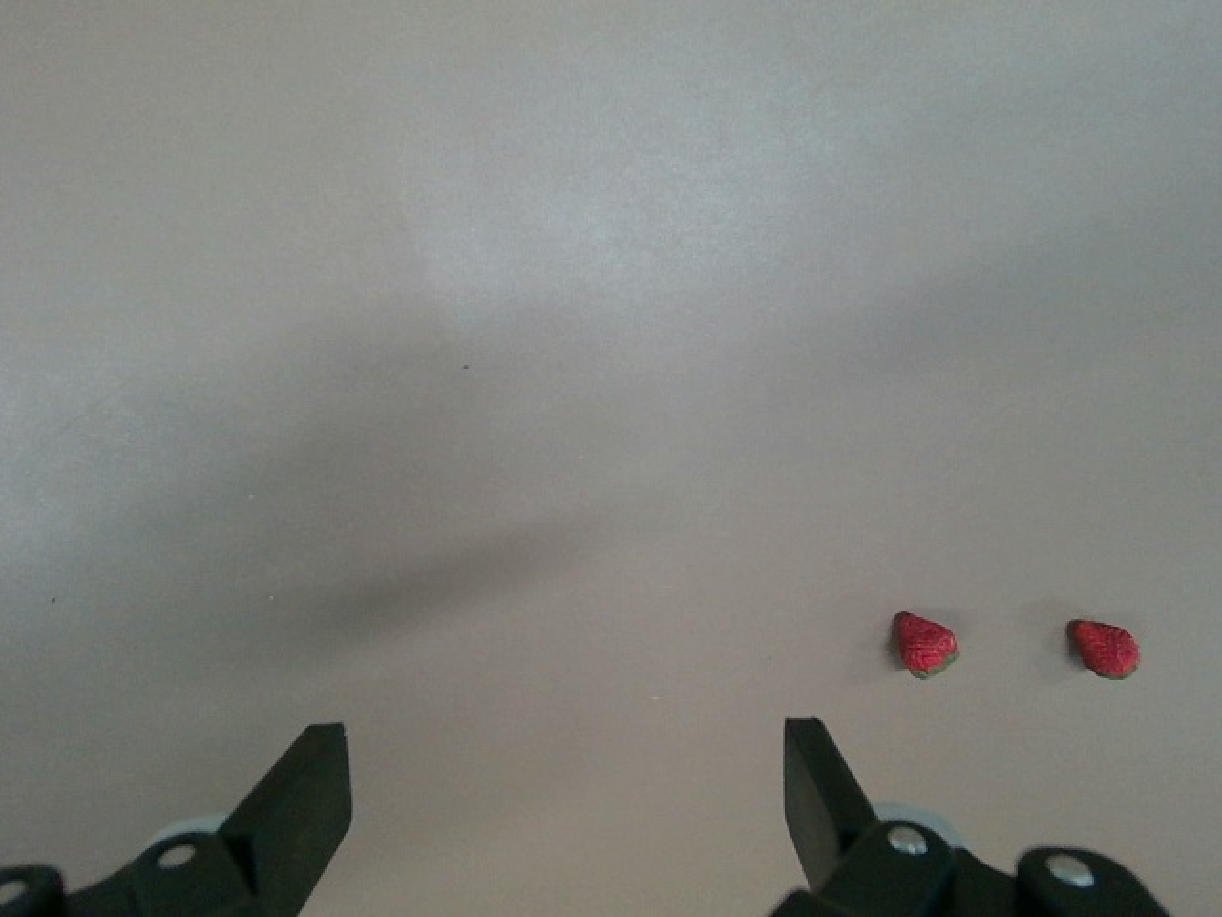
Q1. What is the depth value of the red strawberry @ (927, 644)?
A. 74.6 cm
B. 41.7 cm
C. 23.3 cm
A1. B.

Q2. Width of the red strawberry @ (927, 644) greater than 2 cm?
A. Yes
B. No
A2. A.

